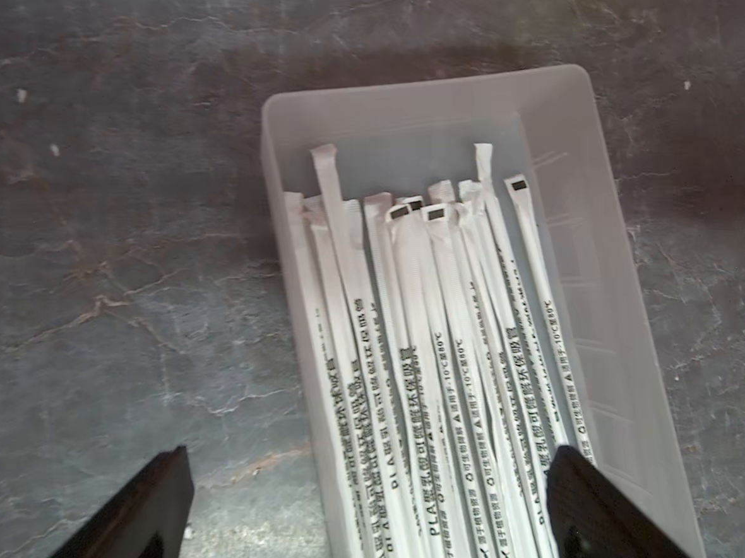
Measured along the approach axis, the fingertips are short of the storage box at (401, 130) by 187 millimetres.
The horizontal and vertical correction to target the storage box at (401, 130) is 21 millimetres right and 23 millimetres up.
